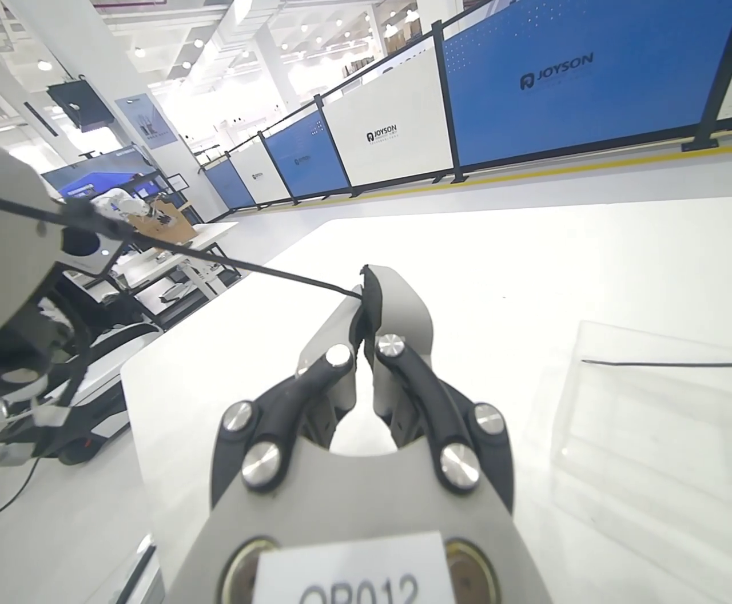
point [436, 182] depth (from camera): 2.43 m.
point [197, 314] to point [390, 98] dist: 2.38 m.
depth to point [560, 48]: 1.50 m.
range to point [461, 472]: 0.06 m.
